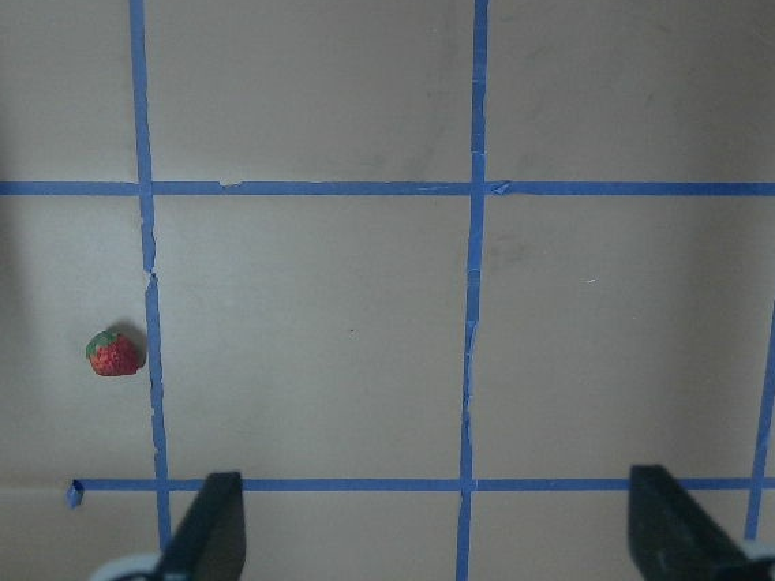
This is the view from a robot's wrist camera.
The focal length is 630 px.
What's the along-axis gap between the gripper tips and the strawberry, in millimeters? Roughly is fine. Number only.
293
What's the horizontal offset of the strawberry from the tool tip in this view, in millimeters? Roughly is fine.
211 left
